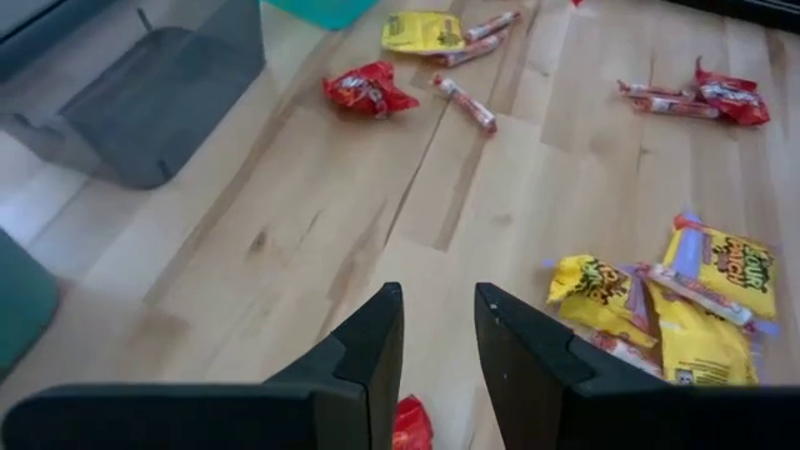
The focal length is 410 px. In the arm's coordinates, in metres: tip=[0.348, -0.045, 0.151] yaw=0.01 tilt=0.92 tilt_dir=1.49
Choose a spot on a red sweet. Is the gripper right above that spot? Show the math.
Red sweet: at (411, 423)
Where the gripper would land: (392, 401)
Offset right in the picture ≈ 0.010 m
Offset up in the picture ≈ -0.013 m
Picture right, in the arm's axes = (cos(yaw), sin(yaw)) = (cos(0.01), sin(0.01)) = (1.000, 0.010)
Picture up, in the arm's axes = (-sin(yaw), cos(yaw)) = (-0.010, 1.000)
Move = offset right × picture right + offset up × picture up = 0.010 × (1.000, 0.010) + (-0.013) × (-0.010, 1.000) = (0.010, -0.013) m
New position = tip + move = (0.348, -0.045) + (0.010, -0.013) = (0.358, -0.058) m
Distance to move = √(0.010² + (-0.013)²) = 0.016 m
Lined up (within 0.02 m)? 0.016 < 0.02, so yes
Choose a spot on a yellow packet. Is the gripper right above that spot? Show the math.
Yellow packet: at (424, 31)
Where the gripper would land: (392, 401)
Offset right in the picture ≈ 0.024 m
Offset up in the picture ≈ 0.339 m
Picture right, in the arm's axes = (cos(yaw), sin(yaw)) = (cos(0.01), sin(0.01)) = (1.000, 0.010)
Picture up, in the arm's axes = (-sin(yaw), cos(yaw)) = (-0.010, 1.000)
Move = offset right × picture right + offset up × picture up = 0.024 × (1.000, 0.010) + 0.339 × (-0.010, 1.000) = (0.021, 0.339) m
New position = tip + move = (0.348, -0.045) + (0.021, 0.339) = (0.369, 0.294) m
Distance to move = √(0.021² + 0.339²) = 0.340 m
Lined up (within 0.02 m)? 0.340 ≥ 0.02, so no
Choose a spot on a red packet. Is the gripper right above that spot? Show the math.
Red packet: at (365, 90)
Where the gripper would land: (392, 401)
Offset right in the picture ≈ -0.029 m
Offset up in the picture ≈ 0.235 m
Picture right, in the arm's axes = (cos(yaw), sin(yaw)) = (cos(0.01), sin(0.01)) = (1.000, 0.010)
Picture up, in the arm's axes = (-sin(yaw), cos(yaw)) = (-0.010, 1.000)
Move = offset right × picture right + offset up × picture up = -0.029 × (1.000, 0.010) + 0.235 × (-0.010, 1.000) = (-0.031, 0.235) m
New position = tip + move = (0.348, -0.045) + (-0.031, 0.235) = (0.317, 0.190) m
Distance to move = √((-0.031)² + 0.235²) = 0.237 m
Lined up (within 0.02 m)? 0.237 ≥ 0.02, so no
